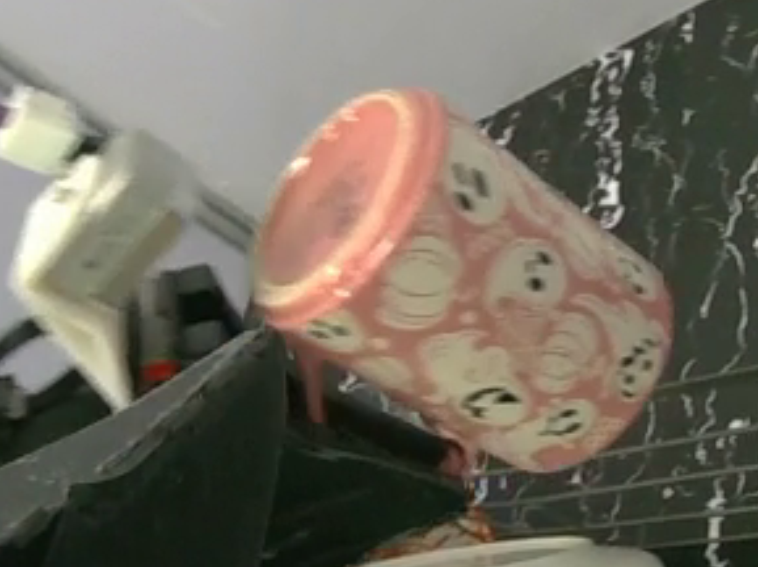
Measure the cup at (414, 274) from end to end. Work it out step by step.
True span ≈ 14.1 cm
Edge pixels: (286, 173), (617, 435)
Span in pixels = √((617 - 286)² + (435 - 173)²) = 422 px
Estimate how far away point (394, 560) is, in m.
0.541
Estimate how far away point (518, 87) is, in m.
0.989
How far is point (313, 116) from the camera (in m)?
1.060
